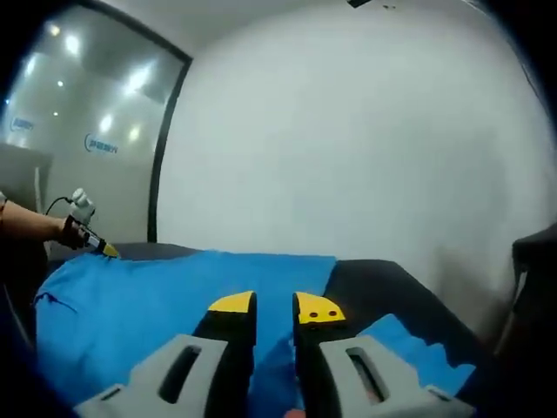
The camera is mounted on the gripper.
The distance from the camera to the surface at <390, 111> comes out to 537 mm.
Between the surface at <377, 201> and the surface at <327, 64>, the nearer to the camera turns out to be the surface at <377, 201>.
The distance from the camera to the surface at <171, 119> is 1081 mm.
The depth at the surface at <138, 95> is 813 mm.
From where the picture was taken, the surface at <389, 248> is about 523 mm away.
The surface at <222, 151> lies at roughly 828 mm from the camera.
